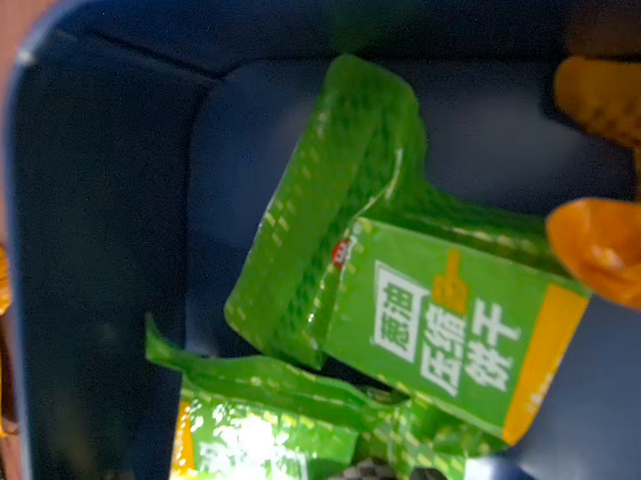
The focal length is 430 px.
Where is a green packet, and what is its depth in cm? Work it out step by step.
Location: (418, 285)
Opposite edges: (276, 190), (578, 323)
Span in the image = √((578 - 276)² + (323 - 190)²) = 330 px
True span ≈ 6.0 cm
Depth = focal length × true span / span in the image = 430 × 6.0 / 330 = 7.8 cm
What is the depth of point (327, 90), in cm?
8.7
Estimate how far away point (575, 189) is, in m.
0.09
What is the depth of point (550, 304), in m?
0.07
